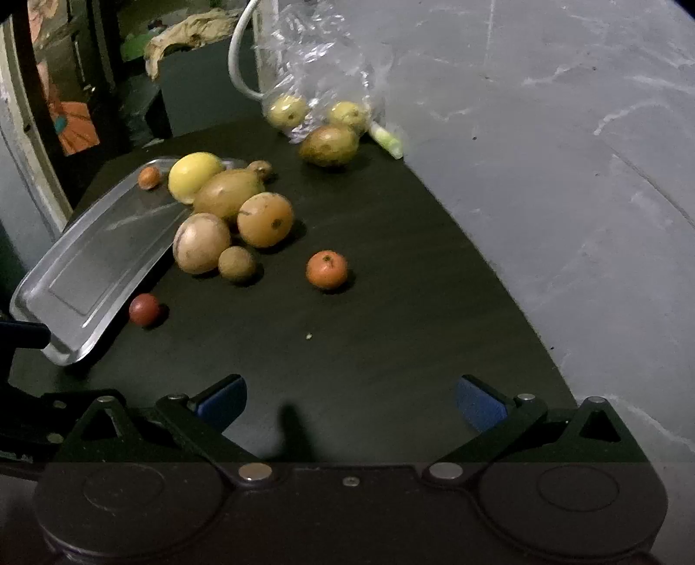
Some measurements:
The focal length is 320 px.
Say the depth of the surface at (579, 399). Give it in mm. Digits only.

181

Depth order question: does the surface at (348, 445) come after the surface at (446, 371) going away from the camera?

no

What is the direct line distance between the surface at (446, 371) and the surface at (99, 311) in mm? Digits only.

294

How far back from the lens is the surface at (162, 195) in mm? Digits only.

342

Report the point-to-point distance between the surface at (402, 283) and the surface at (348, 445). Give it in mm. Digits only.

130

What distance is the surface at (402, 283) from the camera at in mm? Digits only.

250

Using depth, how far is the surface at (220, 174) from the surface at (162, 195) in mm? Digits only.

140

